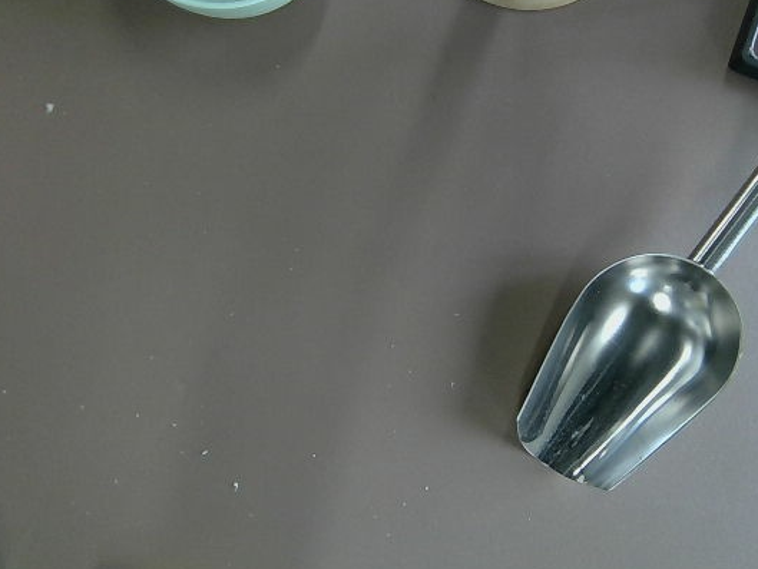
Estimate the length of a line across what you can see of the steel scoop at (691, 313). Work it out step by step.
Real span ≈ 8.2 cm
Endpoints: (626, 258), (738, 353)
Span in pixels = √((738 − 626)² + (353 − 258)²) = 147 px
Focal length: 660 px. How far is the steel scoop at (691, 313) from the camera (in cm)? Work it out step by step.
Depth = focal length × real span ÷ span in pixels = 660 × 8.2 ÷ 147 = 36.8 cm
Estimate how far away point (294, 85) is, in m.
0.41
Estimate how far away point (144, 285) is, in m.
0.40
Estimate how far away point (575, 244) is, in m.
0.41
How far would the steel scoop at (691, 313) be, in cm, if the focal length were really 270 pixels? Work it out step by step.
Depth = focal length × real span ÷ span in pixels = 270 × 8.2 ÷ 147 = 15.1 cm
